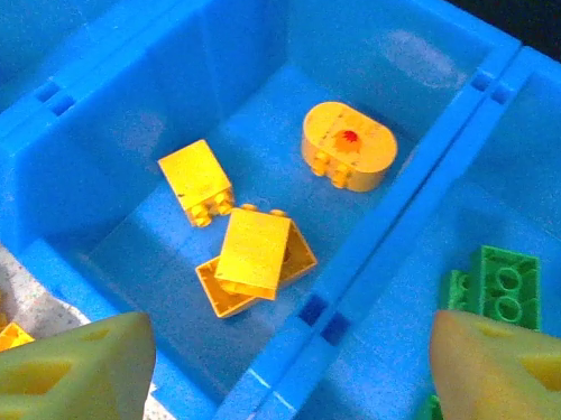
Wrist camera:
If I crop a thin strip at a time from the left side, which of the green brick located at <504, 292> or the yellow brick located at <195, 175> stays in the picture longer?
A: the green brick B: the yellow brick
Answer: A: the green brick
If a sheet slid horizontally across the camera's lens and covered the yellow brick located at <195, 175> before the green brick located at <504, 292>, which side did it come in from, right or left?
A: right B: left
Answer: B: left
